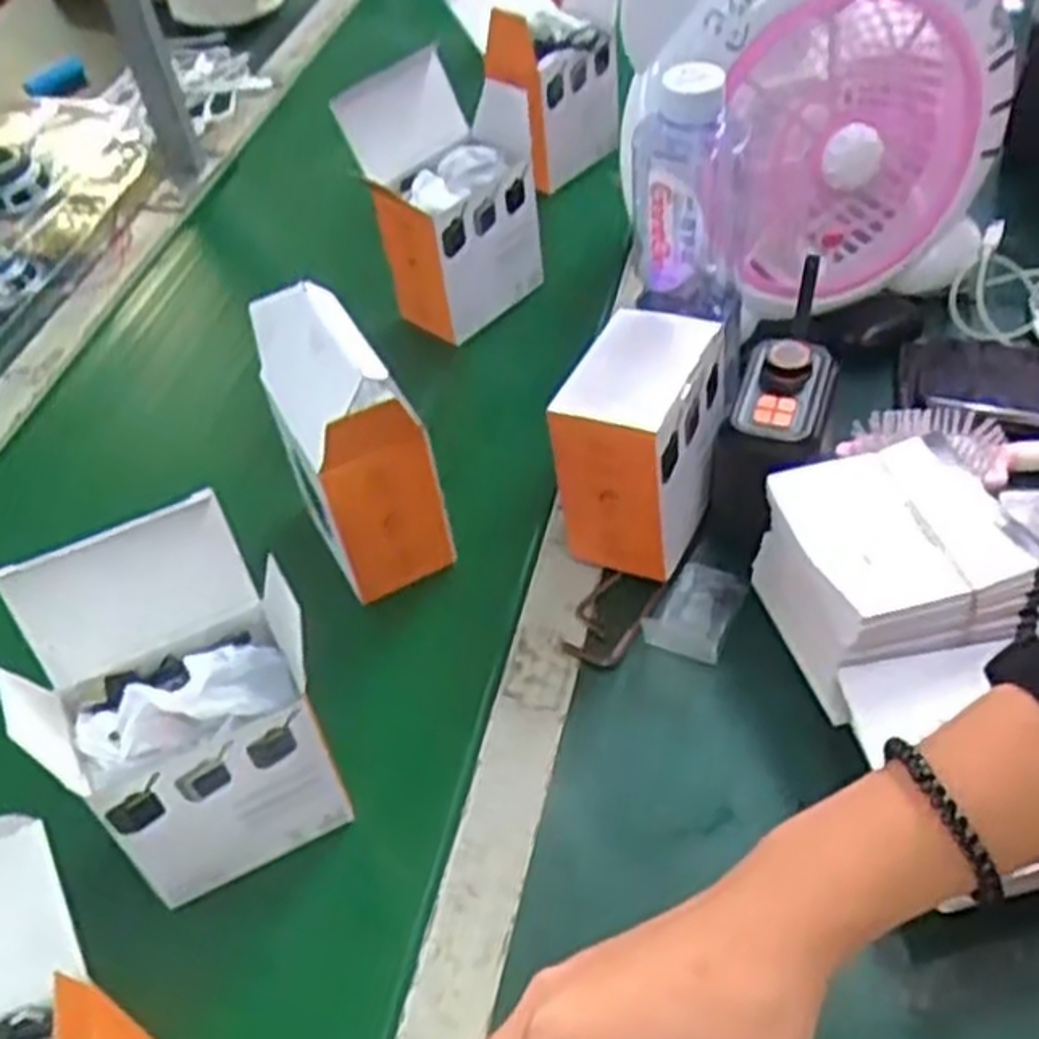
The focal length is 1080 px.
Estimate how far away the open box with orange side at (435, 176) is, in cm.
77.2
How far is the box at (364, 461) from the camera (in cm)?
61.6
